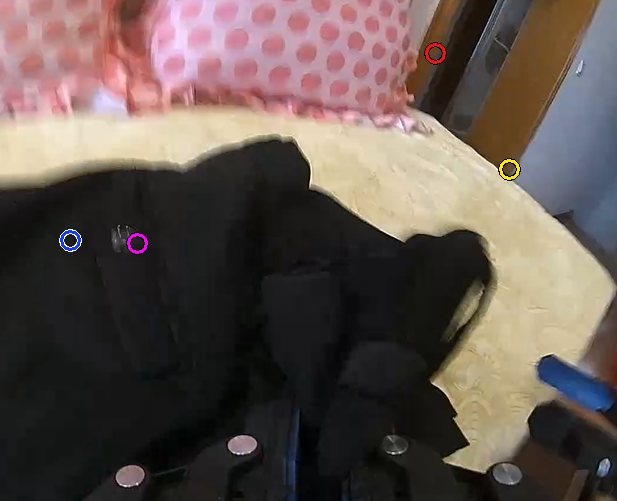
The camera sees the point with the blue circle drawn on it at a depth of 6.2 inches.
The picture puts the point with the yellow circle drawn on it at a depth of 61.8 inches.
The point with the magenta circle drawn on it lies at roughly 6.4 inches from the camera.
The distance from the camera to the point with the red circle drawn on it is 32.0 inches.
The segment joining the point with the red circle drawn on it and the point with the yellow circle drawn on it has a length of 39.6 inches.
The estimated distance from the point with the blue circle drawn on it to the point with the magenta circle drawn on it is 1.5 inches.
